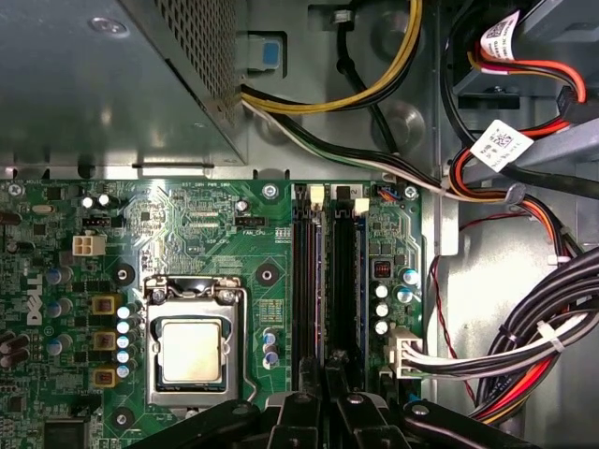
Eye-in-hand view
The distance of the point at (111, 321) from the silver processor socket located at (192, 351) is about 0.05 meters.
Between the point at (356, 315) and the point at (499, 277), the one more in the foreground is the point at (356, 315).
The camera is separated from the green motherboard located at (186, 233) by 0.19 meters.
The range from the camera to the point at (443, 153) is 0.20 meters.
